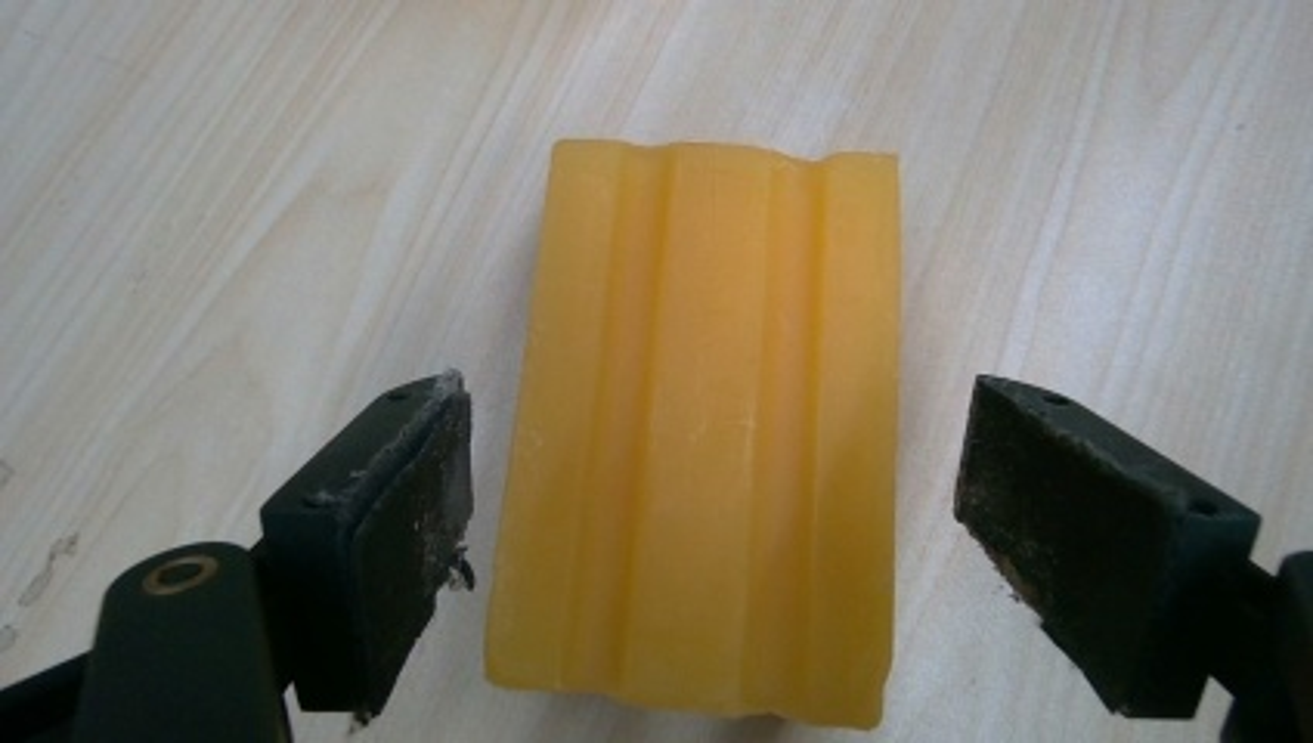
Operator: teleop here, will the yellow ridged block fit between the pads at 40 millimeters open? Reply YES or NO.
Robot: NO
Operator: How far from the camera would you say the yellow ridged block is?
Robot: around 122 millimeters
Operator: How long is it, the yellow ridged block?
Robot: around 104 millimeters
